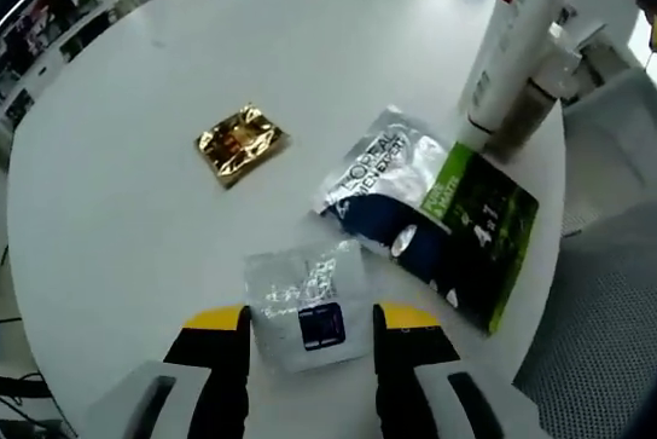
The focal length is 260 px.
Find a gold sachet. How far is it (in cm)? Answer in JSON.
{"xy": [245, 138], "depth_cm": 20.0}
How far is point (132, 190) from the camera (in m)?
0.193
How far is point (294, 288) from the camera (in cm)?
12.5
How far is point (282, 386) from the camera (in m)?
0.119
